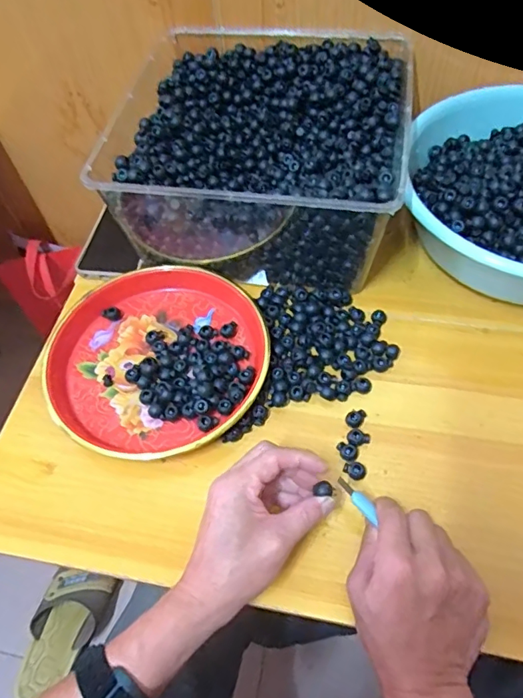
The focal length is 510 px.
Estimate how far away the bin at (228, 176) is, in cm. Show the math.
Endpoints: (82, 170), (408, 170)
Actual span ~ 36.3 cm
Span in pixels = 408 - 82 = 326 px
Distance from the camera = focal length * actual span / span in pixels = 510 * 36.3 / 326 = 56.8 cm
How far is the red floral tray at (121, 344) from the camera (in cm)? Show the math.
Endpoints: (44, 364), (269, 363)
Actual span ~ 22.6 cm
Span in pixels = sqrt((269 - 44)**2 + (364 - 363)**2) = 225 px
Distance from the camera = focal length * actual span / span in pixels = 510 * 22.6 / 225 = 51.2 cm
